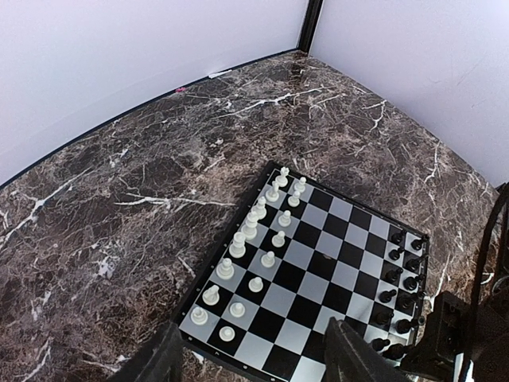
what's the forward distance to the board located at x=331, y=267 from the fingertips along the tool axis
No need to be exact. 7 inches.
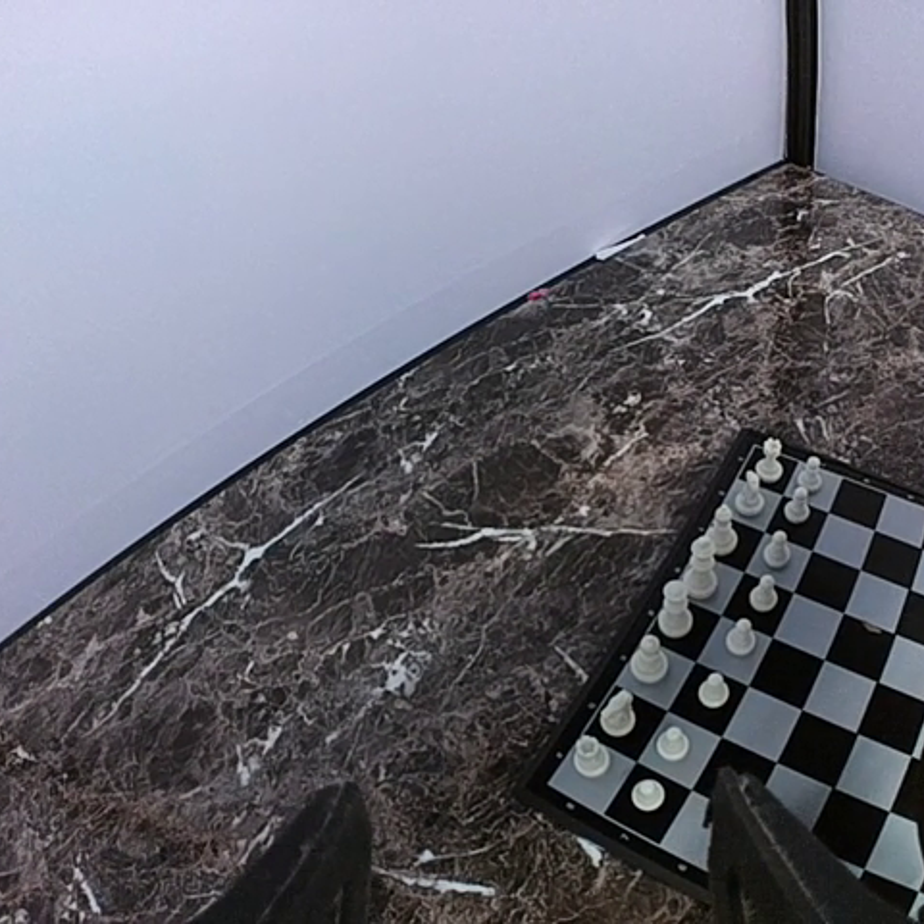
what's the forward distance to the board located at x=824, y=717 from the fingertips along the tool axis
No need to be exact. 6 inches.
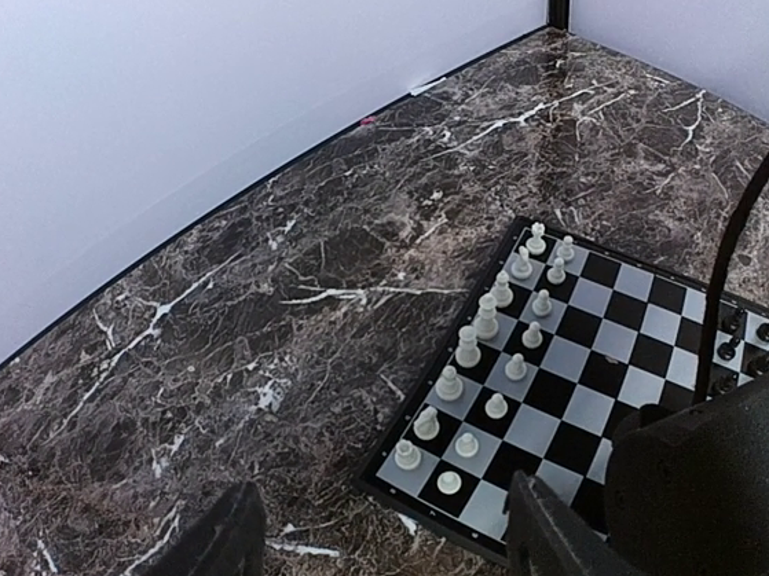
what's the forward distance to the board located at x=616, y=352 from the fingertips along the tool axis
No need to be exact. 8 inches.
